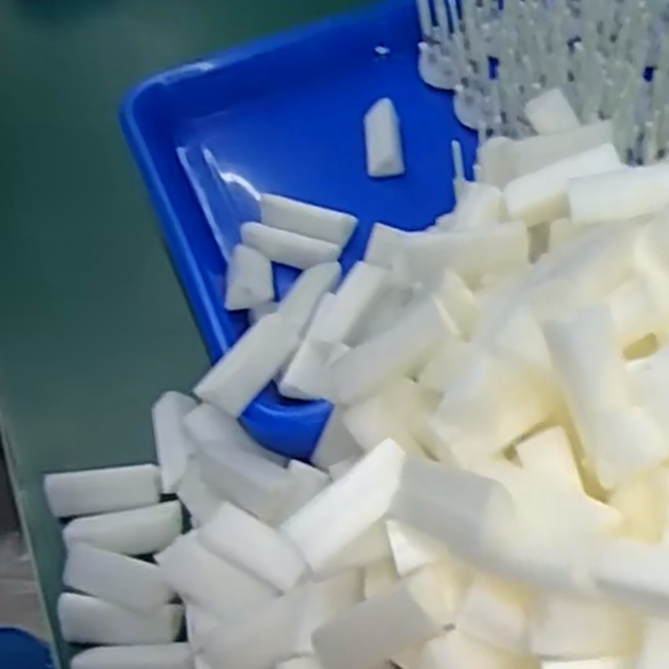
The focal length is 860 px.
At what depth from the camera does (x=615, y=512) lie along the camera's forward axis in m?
0.23

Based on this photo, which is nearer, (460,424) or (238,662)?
(460,424)

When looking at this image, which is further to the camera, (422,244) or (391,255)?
(391,255)

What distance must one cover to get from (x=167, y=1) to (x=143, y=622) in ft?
1.67

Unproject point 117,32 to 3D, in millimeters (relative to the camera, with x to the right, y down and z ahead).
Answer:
(-161, -232, 692)

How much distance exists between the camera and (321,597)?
30.7 cm

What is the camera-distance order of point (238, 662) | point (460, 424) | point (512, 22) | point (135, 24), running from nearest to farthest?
point (460, 424) < point (238, 662) < point (512, 22) < point (135, 24)

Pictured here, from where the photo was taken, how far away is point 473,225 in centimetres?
31.5

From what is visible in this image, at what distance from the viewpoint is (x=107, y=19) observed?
0.69 meters

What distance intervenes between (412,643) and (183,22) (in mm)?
576

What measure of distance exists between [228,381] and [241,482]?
0.137 ft

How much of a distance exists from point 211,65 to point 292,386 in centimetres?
22.8

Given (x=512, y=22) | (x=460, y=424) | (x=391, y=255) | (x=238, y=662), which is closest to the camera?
(x=460, y=424)

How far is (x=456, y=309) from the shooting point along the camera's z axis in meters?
0.30

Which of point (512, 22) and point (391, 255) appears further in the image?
point (512, 22)

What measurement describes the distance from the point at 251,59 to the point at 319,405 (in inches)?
9.50

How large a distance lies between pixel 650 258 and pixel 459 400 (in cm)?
7.5

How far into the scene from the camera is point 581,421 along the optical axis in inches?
9.50

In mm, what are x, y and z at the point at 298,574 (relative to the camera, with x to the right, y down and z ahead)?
(-11, 86, 317)

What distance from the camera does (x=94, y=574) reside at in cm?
37.1

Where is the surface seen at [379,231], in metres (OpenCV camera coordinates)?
(0.022, -0.047, 0.394)

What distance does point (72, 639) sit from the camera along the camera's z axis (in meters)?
0.37

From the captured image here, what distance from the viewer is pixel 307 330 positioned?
1.217 ft
